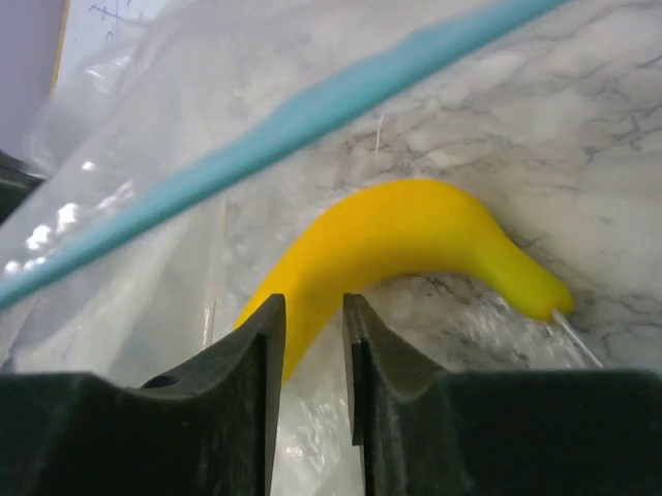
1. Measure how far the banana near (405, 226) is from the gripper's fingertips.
4.2 centimetres
